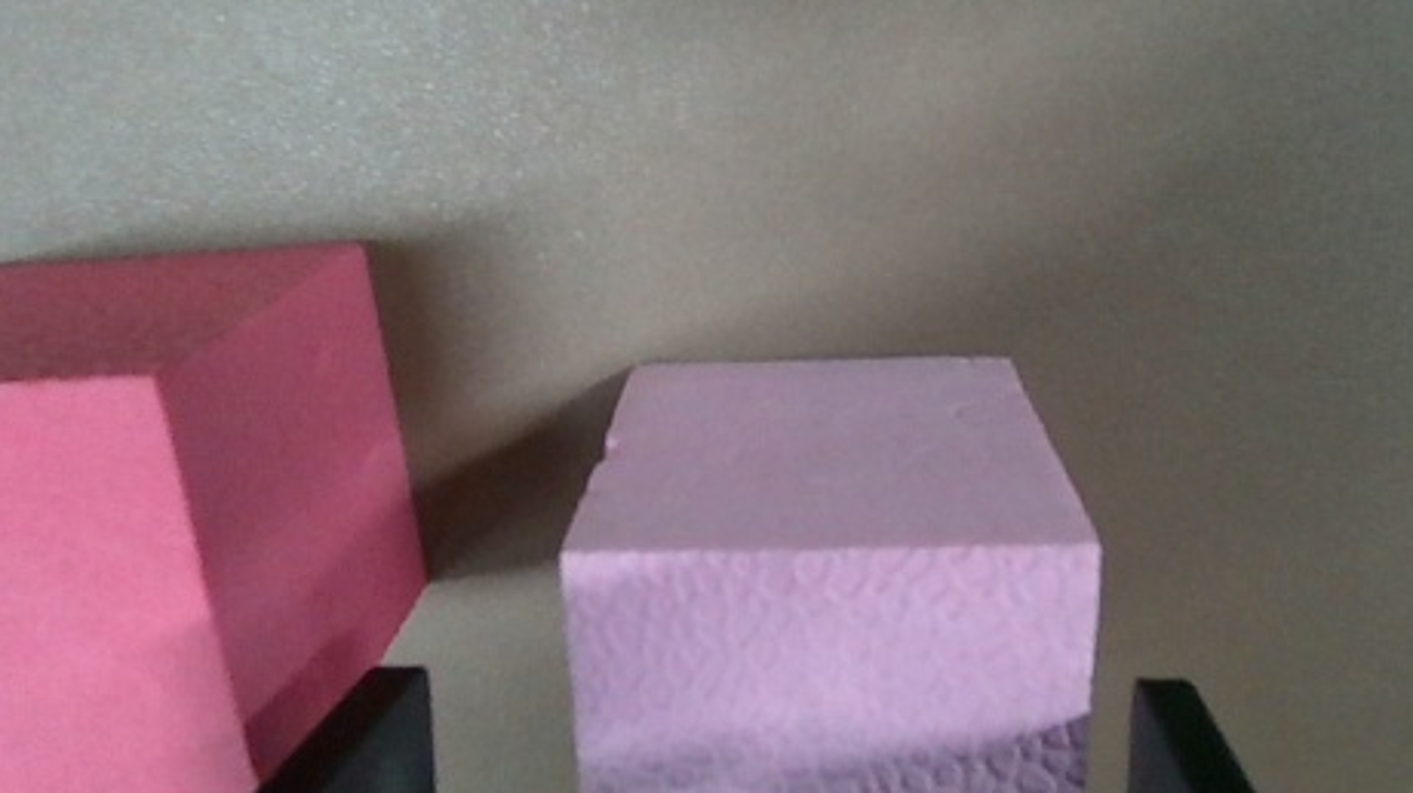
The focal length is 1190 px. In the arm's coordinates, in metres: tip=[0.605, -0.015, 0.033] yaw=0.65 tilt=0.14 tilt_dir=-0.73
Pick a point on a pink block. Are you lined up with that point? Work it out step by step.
Pink block: pixel (833, 659)
Where the gripper would land: (782, 740)
Offset right in the picture ≈ 0.007 m
Offset up in the picture ≈ 0.026 m
Picture right, in the arm's axes = (cos(yaw), sin(yaw)) = (cos(0.65), sin(0.65)) = (0.796, 0.605)
Picture up, in the arm's axes = (-sin(yaw), cos(yaw)) = (-0.605, 0.796)
Move = offset right × picture right + offset up × picture up = 0.007 × (0.796, 0.605) + 0.026 × (-0.605, 0.796) = (-0.010, 0.025) m
Target = tip + move = (0.605, -0.015) + (-0.010, 0.025) = (0.595, 0.010) m
Length of the move = √((-0.010)² + 0.025²) = 0.027 m
Lined up (within 0.02 m)? 0.027 ≥ 0.02, so no
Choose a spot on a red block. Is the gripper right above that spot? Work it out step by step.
Red block: pixel (115, 554)
Where the gripper would land: (782, 740)
Offset right in the picture ≈ -0.071 m
Offset up in the picture ≈ 0.042 m
Picture right, in the arm's axes = (cos(yaw), sin(yaw)) = (cos(0.65), sin(0.65)) = (0.796, 0.605)
Picture up, in the arm's axes = (-sin(yaw), cos(yaw)) = (-0.605, 0.796)
Move = offset right × picture right + offset up × picture up = -0.071 × (0.796, 0.605) + 0.042 × (-0.605, 0.796) = (-0.082, -0.010) m
Target = tip + move = (0.605, -0.015) + (-0.082, -0.010) = (0.523, -0.025) m
Length of the move = √((-0.082)² + (-0.010)²) = 0.083 m
Lined up (within 0.02 m)? 0.083 ≥ 0.02, so no
